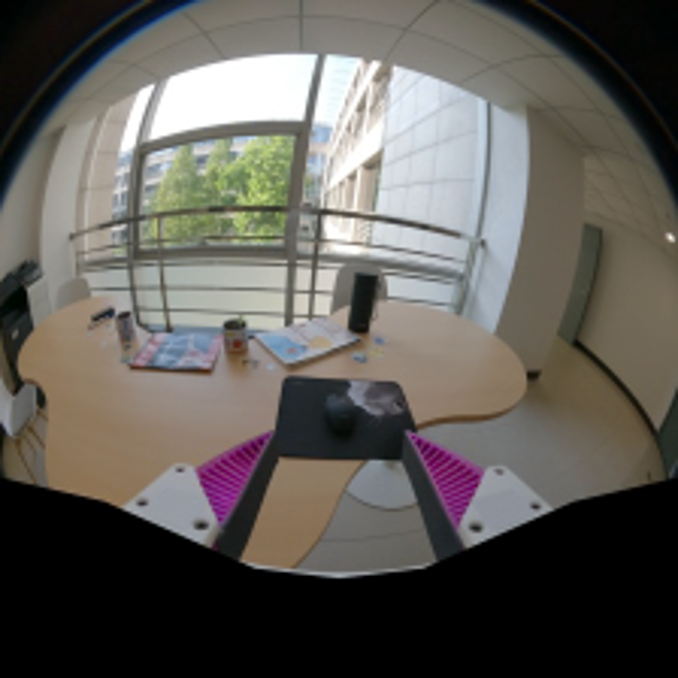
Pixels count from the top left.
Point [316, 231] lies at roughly 5.9 ft from the camera.
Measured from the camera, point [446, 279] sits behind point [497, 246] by 1.5 ft.
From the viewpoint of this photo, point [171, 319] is 6.7 ft away.
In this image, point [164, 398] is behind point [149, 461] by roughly 0.5 ft.
